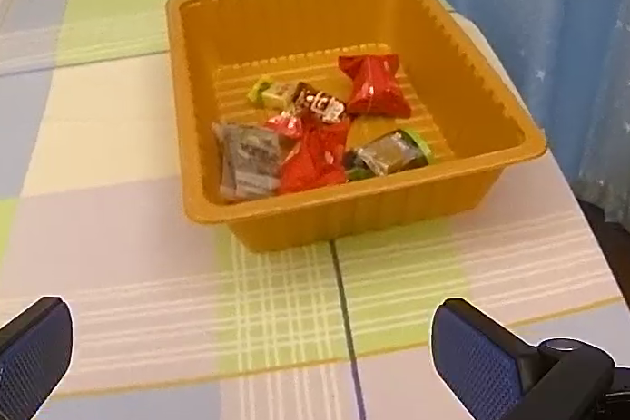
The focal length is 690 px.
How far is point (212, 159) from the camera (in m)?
0.441
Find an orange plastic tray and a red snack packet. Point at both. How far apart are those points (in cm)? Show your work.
Orange plastic tray: at (291, 27), depth: about 58.4 cm
Red snack packet: at (378, 93), depth: about 50.4 cm
Offset across the image: about 8.7 cm
Depth offset = 58.4 - 50.4 = 8.0 cm
Distance = sqrt(offset across the image^2 + depth offset^2) = sqrt(8.7^2 + 8.0^2) = 11.8 cm
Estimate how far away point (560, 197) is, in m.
0.432
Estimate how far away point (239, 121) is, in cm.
53.3
